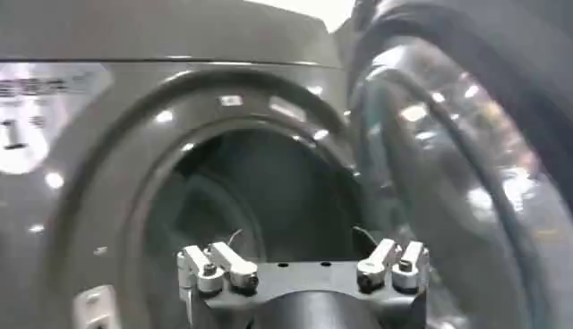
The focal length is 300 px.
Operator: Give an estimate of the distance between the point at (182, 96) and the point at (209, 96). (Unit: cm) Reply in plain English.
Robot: The segment joining the point at (182, 96) and the point at (209, 96) has a length of 4.4 centimeters.
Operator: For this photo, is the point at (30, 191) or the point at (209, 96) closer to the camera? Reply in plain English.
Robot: Between the point at (30, 191) and the point at (209, 96), the one closer to the camera is the point at (30, 191).
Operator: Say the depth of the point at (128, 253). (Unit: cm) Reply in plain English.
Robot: The range from the camera to the point at (128, 253) is 33.9 centimeters.
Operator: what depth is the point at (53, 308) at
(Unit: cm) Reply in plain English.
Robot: In this image, the depth of the point at (53, 308) is roughly 28.8 centimeters.
